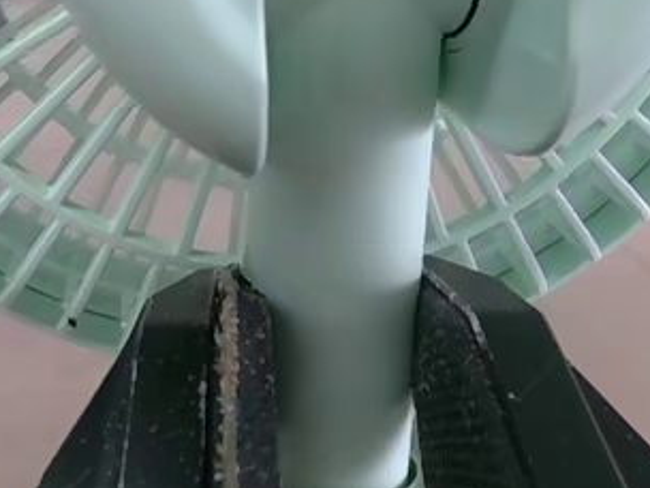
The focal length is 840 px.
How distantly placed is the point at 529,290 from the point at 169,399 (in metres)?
0.068

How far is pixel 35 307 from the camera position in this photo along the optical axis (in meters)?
0.105

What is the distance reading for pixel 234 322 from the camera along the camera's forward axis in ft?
0.243

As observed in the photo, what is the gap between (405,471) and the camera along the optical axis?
99mm

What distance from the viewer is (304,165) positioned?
0.251ft

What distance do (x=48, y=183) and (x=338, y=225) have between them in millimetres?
45

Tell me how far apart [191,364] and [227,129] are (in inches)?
0.78

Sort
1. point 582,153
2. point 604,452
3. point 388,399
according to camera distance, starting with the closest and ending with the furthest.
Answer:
point 604,452
point 388,399
point 582,153

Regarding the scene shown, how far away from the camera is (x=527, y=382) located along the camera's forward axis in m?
0.069

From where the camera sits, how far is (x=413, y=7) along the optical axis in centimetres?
7.0

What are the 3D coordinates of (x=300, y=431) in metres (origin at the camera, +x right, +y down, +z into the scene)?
(-0.003, 0.020, 0.091)

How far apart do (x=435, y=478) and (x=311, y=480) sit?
0.016 meters

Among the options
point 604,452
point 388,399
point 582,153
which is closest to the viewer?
point 604,452

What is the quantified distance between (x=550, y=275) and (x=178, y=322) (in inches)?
2.53

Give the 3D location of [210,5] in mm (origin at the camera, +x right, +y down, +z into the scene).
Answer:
(-8, -16, 56)

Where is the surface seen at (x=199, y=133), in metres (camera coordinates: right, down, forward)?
(-0.009, -0.008, 0.062)

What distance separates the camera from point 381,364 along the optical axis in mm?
89

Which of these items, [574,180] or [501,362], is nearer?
[501,362]

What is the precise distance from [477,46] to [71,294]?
0.203 ft

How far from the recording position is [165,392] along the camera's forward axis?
6.6 cm

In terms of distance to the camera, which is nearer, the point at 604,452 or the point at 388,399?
the point at 604,452

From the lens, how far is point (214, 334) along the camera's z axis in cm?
7.3
